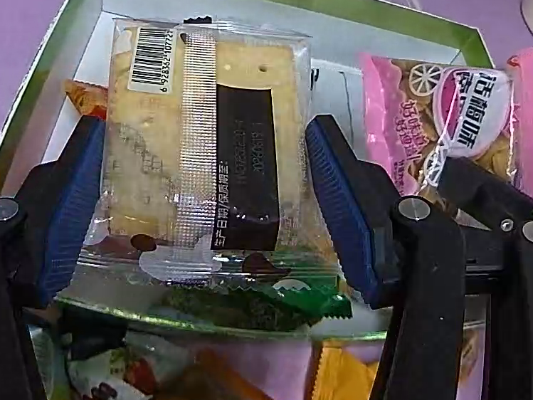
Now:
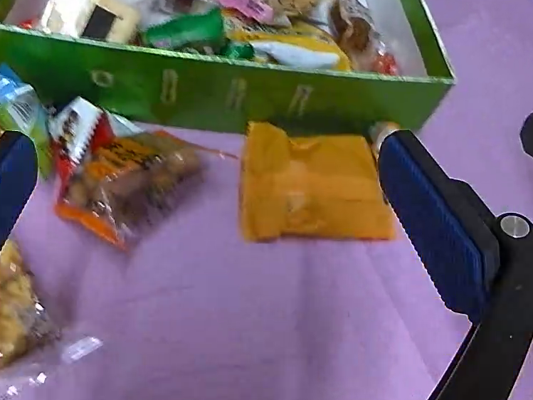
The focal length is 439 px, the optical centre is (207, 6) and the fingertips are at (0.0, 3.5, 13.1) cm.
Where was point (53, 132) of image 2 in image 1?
[74, 381]
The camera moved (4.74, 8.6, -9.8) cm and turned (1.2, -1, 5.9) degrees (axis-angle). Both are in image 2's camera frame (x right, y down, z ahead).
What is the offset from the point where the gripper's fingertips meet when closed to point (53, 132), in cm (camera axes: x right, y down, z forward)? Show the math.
Match in image 1: (74, 381)
Lens distortion: too large to triangulate
Depth by eye ≈ 21.6 cm
Right of the camera ≈ -8.2 cm
Down from the camera ≈ 6.7 cm
From the fingertips = (right, down, depth) − fingertips = (-8.2, 6.7, 21.6) − (0.0, 3.5, 13.1) = (-8.2, 3.2, 8.5) cm
Between the fingers? no
